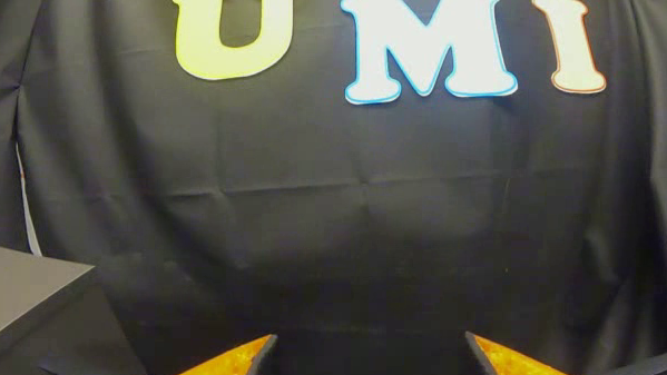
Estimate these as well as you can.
Operator: depth from camera for the creased black cloth wall seen at (369, 209)
Robot: 76.6 centimeters
Operator: Report the depth value at the spot at (260, 112).
Robot: 77.6 centimeters
Operator: how far between the spot at (379, 356) and the spot at (608, 95)
Robot: 93.6 centimeters
Operator: What's the spatial distance between the creased black cloth wall seen at (369, 209) and the spot at (516, 138)?
Robot: 36.7 centimeters
Operator: Find the distance between the spot at (516, 138) and the camera.
Robot: 71.0 centimeters
Operator: What's the distance to the spot at (396, 262) from the camera position?
Robot: 77.4 centimeters
Operator: The spot at (476, 137) — depth?
Robot: 71.9 centimeters
